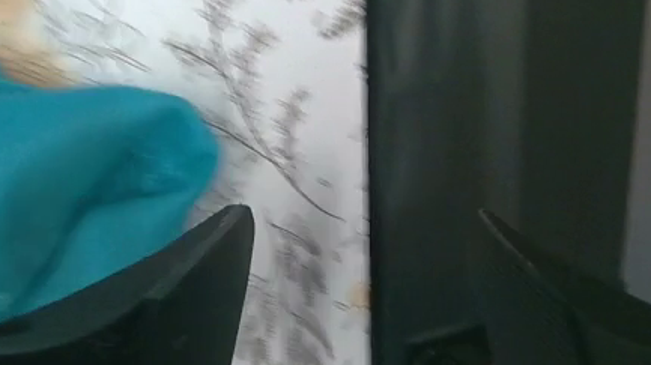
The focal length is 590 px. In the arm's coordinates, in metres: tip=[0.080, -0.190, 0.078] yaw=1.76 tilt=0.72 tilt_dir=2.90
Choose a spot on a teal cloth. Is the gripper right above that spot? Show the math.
Teal cloth: pixel (32, 193)
Spot straight below the gripper: (294, 159)
Offset right in the image ≈ -0.080 m
Offset up in the image ≈ 0.004 m
Image right, in the arm's axes = (cos(yaw), sin(yaw)) = (cos(1.76), sin(1.76)) = (-0.188, 0.982)
Image up, in the arm's axes = (-sin(yaw), cos(yaw)) = (-0.982, -0.188)
Move = offset right · image right + offset up · image up = -0.080 · (-0.188, 0.982) + 0.004 · (-0.982, -0.188) = (0.011, -0.079) m
New position = tip + move = (0.080, -0.190) + (0.011, -0.079) = (0.091, -0.269) m
Length of the move = √(0.011² + (-0.079)²) = 0.080 m
Lined up (within 0.02 m)? 0.080 ≥ 0.02, so no
